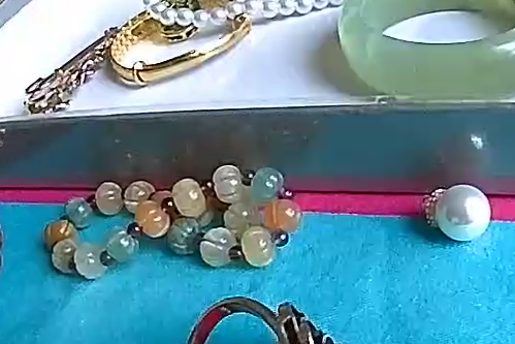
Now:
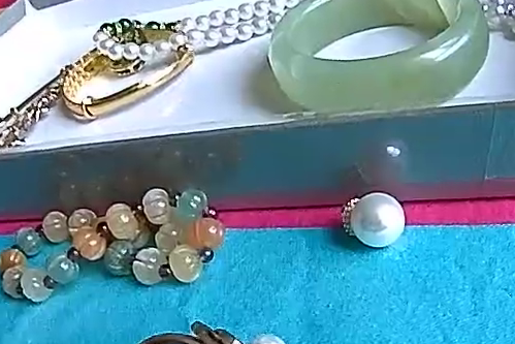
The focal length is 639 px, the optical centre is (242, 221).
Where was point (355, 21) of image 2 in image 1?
[423, 2]
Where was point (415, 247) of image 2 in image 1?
[499, 243]
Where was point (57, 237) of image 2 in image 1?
[110, 209]
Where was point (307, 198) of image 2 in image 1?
[384, 185]
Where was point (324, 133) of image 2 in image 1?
[416, 120]
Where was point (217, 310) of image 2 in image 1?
[293, 297]
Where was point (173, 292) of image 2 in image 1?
[243, 276]
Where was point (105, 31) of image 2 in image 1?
out of view
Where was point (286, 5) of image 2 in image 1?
out of view
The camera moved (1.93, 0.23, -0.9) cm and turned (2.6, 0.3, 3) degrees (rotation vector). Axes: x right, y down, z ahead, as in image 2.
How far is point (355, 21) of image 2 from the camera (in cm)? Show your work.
Same point in image 1: (423, 2)
Lens distortion: too large to triangulate
Depth by eye ~ 24.2 cm
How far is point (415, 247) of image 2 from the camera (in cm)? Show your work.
Same point in image 1: (499, 243)
Lens distortion: too large to triangulate
Depth by eye ~ 15.9 cm
